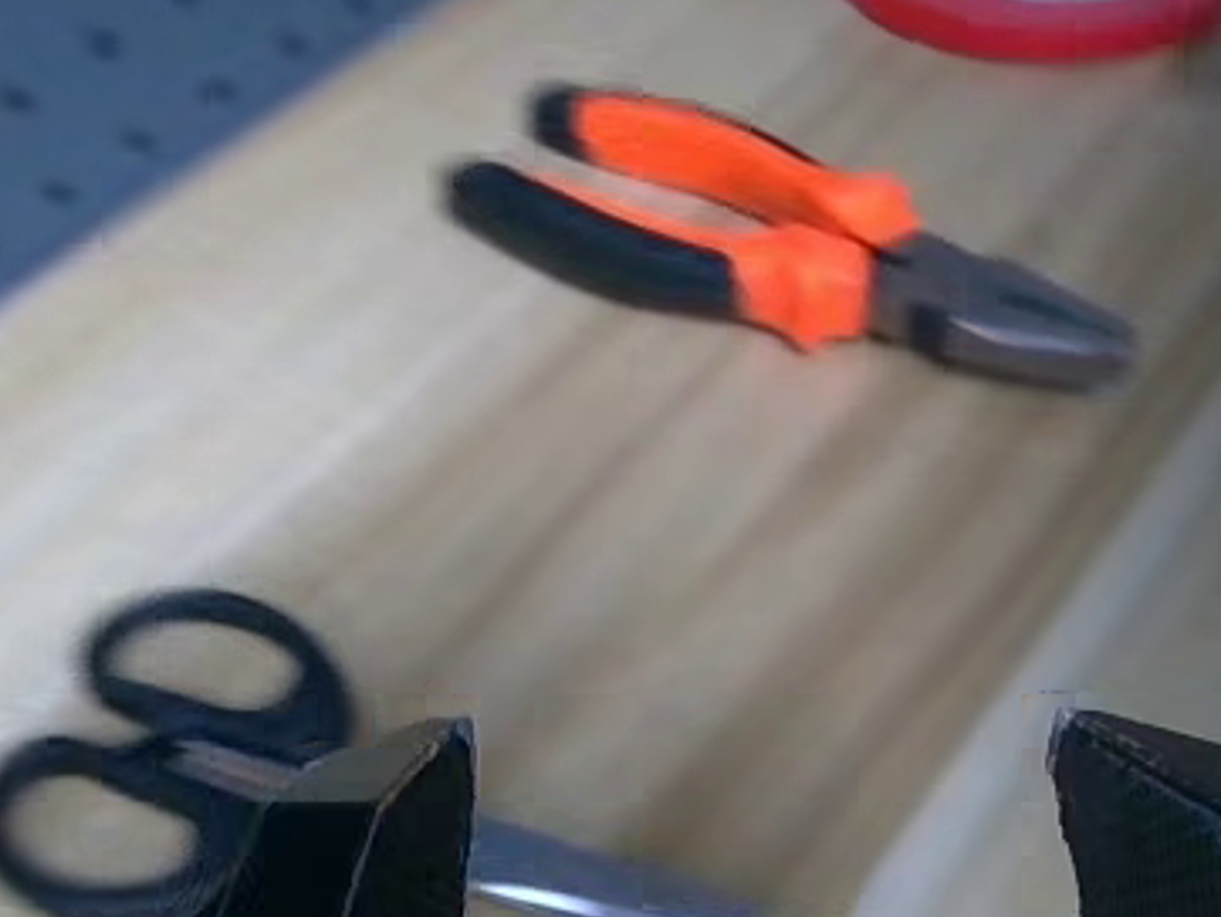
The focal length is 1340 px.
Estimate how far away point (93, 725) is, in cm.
23.4
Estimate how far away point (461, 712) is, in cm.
23.2
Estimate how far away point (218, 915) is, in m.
0.074
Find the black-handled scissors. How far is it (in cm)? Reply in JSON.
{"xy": [211, 759], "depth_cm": 22.3}
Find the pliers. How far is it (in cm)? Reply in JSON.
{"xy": [840, 265], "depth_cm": 26.8}
